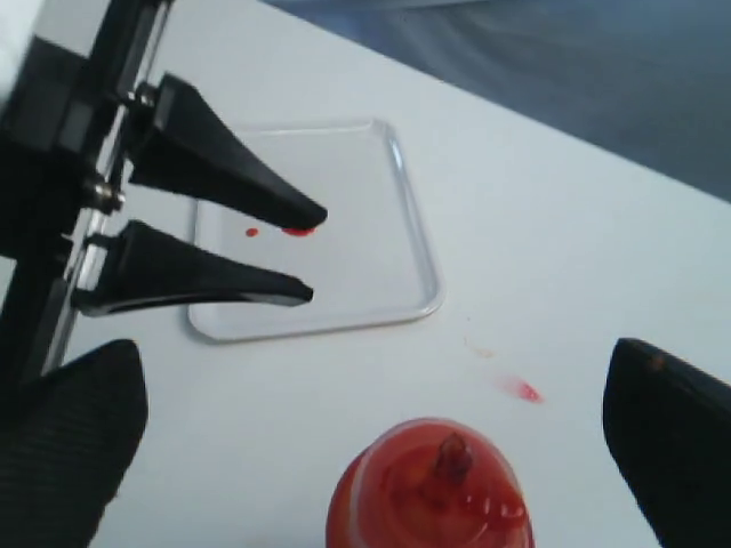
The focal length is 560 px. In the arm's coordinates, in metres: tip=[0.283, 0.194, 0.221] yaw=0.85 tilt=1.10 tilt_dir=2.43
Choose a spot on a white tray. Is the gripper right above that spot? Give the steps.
White tray: pixel (424, 275)
Where the gripper would land: (364, 527)
Offset right in the picture ~ 0.054 m
Offset up in the picture ~ 0.257 m
Picture right, in the arm's axes = (cos(yaw), sin(yaw)) = (cos(0.85), sin(0.85)) = (0.660, 0.751)
Picture up, in the arm's axes = (-sin(yaw), cos(yaw)) = (-0.751, 0.660)
Move = offset right * picture right + offset up * picture up = 0.054 * (0.660, 0.751) + 0.257 * (-0.751, 0.660) = (-0.157, 0.210) m
New position = tip + move = (0.283, 0.194) + (-0.157, 0.210) = (0.126, 0.404) m
Length of the move = sqrt((-0.157)**2 + 0.210**2) = 0.262 m
Lined up (within 0.02 m)? 0.262 >= 0.02, so no
